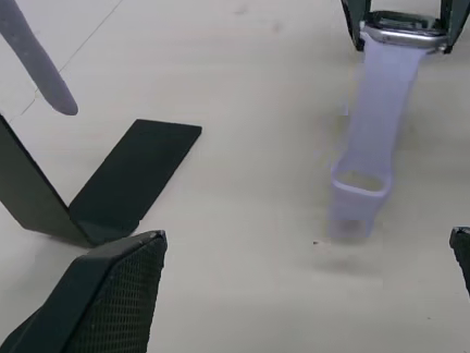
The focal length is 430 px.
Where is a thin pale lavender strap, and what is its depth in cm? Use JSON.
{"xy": [33, 58], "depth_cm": 19.5}
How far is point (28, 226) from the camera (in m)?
0.234
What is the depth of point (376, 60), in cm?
19.4
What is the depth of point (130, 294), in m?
0.078
